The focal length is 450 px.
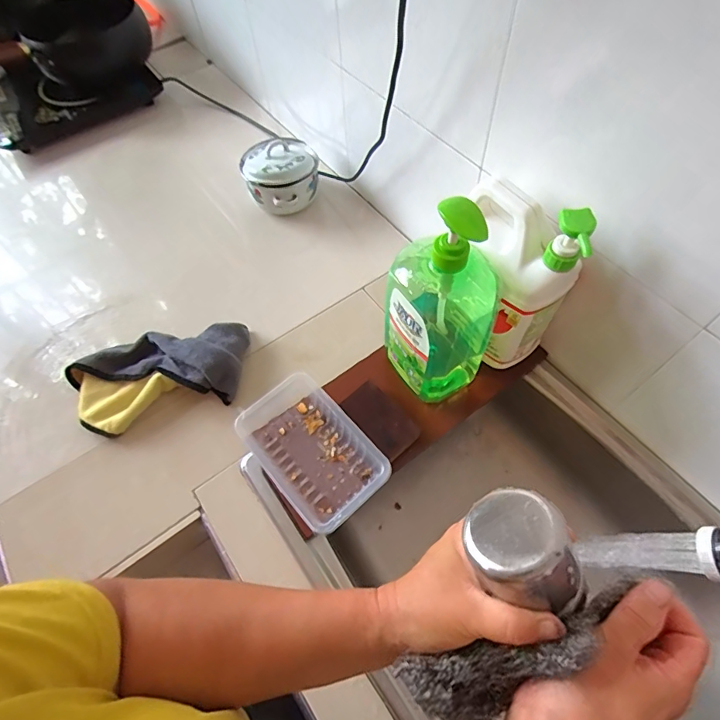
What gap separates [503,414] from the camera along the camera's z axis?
91.6 centimetres

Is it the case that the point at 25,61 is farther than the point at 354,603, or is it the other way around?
the point at 25,61

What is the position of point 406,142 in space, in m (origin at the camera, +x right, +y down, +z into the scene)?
(0.064, -0.295, 0.612)

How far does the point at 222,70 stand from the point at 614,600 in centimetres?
118.1

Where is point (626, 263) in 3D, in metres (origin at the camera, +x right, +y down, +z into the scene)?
(0.273, -0.098, 0.461)

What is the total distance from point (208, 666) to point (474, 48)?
58.7 centimetres

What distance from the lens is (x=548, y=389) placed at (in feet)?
2.12

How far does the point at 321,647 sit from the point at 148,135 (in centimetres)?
111.9

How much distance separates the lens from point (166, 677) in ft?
0.86

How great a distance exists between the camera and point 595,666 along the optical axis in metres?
0.24

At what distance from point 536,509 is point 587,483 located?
2.480 feet

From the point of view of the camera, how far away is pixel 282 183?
74.1cm

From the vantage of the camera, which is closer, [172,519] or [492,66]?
[492,66]

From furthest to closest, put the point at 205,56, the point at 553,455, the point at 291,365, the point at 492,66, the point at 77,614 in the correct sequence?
the point at 205,56 → the point at 553,455 → the point at 291,365 → the point at 492,66 → the point at 77,614

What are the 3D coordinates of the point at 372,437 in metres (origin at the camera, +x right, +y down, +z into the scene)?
(0.016, 0.099, 0.574)

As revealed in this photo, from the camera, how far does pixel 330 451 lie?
59.0cm

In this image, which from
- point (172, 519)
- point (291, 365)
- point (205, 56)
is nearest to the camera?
point (172, 519)

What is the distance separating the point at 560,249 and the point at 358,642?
1.241ft

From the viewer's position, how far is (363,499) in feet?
1.72

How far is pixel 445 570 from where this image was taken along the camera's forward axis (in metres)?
0.28

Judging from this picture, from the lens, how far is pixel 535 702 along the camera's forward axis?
243 mm

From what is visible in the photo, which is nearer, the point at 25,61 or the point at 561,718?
the point at 561,718

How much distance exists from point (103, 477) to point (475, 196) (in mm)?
609
